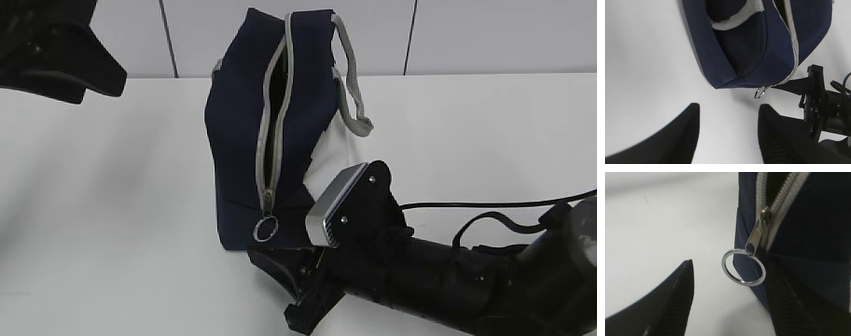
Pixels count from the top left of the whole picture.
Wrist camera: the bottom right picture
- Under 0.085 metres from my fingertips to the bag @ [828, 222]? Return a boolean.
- True
